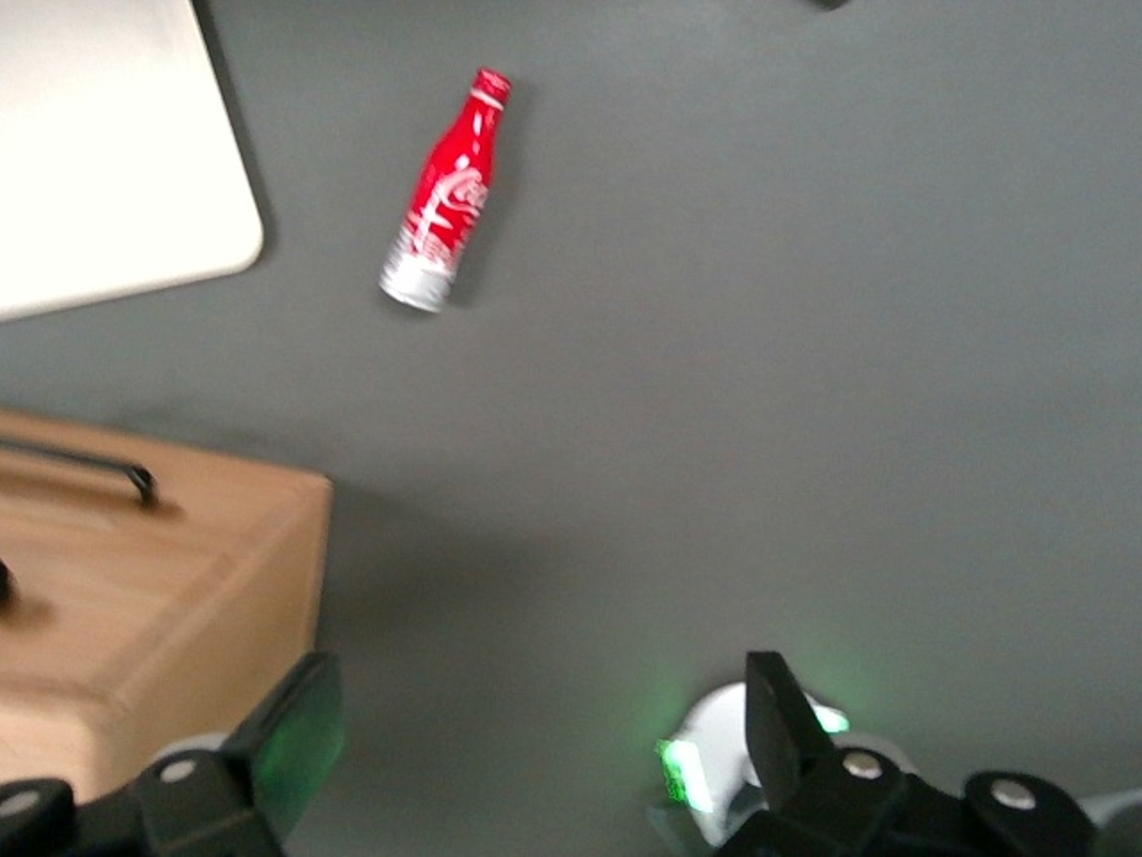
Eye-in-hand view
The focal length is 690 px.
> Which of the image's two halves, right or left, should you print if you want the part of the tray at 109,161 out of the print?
right
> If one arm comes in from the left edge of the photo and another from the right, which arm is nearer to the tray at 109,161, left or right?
left
